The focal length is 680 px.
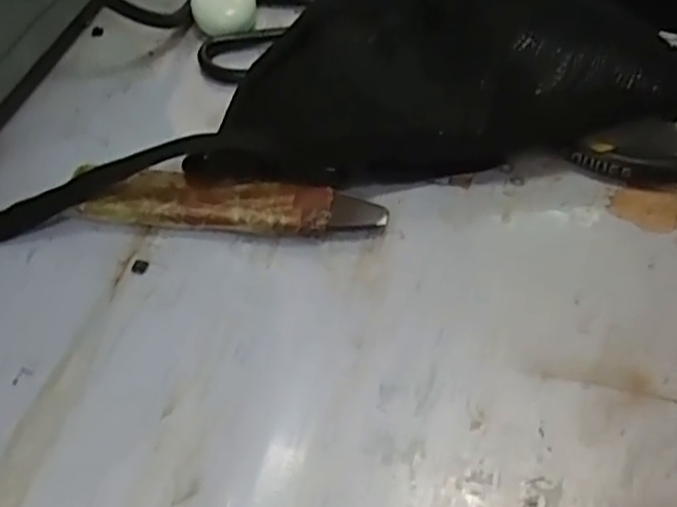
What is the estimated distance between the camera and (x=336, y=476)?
0.31 meters

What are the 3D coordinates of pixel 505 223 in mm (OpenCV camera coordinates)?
(97, -17, 395)

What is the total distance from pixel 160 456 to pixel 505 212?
9.10 inches

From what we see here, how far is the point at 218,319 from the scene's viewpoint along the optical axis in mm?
356

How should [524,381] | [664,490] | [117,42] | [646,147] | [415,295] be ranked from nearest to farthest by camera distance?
[664,490], [524,381], [415,295], [646,147], [117,42]

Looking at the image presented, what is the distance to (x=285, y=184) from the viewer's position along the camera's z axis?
395mm

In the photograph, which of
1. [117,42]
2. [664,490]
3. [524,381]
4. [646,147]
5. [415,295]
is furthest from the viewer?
[117,42]

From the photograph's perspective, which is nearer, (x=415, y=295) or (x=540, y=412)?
(x=540, y=412)

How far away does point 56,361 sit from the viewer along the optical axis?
1.140ft

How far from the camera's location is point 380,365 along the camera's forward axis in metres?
0.34

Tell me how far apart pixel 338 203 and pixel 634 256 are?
0.542 feet

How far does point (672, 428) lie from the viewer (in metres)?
0.31

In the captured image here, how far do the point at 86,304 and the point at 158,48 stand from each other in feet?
0.75

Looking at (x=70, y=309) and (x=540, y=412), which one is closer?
(x=540, y=412)

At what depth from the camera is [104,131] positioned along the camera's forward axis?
1.488 ft

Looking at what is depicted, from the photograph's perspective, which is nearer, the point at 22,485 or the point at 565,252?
the point at 22,485

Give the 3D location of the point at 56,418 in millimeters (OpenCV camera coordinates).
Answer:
(-135, 79, 327)

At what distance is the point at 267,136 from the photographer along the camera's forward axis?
1.298 feet

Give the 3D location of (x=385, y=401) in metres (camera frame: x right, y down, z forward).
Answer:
(0.023, 0.071, 0.327)

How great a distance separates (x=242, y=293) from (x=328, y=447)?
0.10m

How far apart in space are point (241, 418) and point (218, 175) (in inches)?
5.82

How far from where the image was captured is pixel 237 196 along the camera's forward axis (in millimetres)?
390

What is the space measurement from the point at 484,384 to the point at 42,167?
0.30m
